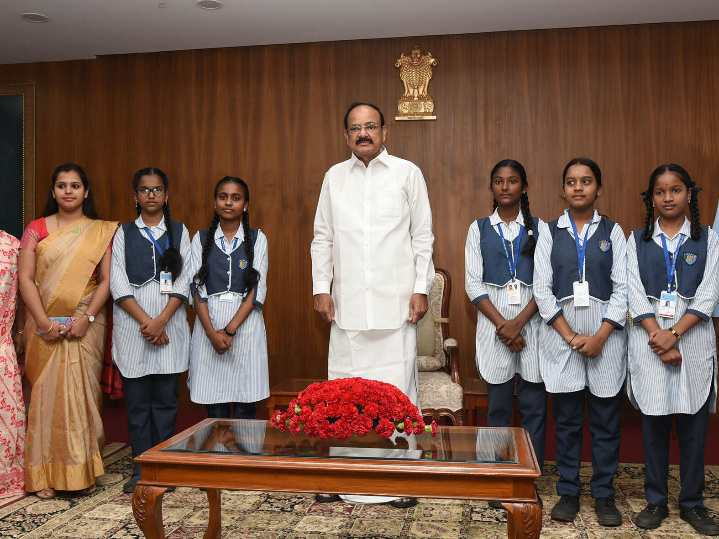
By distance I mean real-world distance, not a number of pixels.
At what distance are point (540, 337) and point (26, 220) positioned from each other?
4541mm

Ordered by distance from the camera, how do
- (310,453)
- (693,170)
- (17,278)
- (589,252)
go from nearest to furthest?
(310,453)
(589,252)
(17,278)
(693,170)

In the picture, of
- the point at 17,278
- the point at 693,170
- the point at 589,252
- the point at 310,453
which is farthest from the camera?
the point at 693,170

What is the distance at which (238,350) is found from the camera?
3.32 m

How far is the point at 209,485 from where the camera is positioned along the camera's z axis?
6.60 ft

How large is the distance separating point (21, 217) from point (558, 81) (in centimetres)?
455

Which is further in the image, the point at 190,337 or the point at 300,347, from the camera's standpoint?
the point at 300,347

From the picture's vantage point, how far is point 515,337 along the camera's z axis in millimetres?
2918

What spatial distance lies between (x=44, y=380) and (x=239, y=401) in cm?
97

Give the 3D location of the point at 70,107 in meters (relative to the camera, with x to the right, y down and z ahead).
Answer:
(-2.43, -1.37, 5.35)

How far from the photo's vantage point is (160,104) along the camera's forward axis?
5175 mm

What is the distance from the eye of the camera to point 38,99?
5.43m

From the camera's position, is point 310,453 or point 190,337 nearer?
point 310,453

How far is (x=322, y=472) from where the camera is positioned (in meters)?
1.93

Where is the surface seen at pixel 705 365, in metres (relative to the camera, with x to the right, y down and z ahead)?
(1.47, 0.41, 2.62)

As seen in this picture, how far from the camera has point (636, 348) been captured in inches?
106

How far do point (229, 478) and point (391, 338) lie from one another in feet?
4.14

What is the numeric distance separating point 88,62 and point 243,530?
168 inches

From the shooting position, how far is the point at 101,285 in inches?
131

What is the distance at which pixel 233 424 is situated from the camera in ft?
8.13

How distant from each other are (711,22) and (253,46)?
3.45 m

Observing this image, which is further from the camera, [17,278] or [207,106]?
[207,106]

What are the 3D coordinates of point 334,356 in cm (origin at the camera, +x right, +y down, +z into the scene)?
(-12, 45, 321)
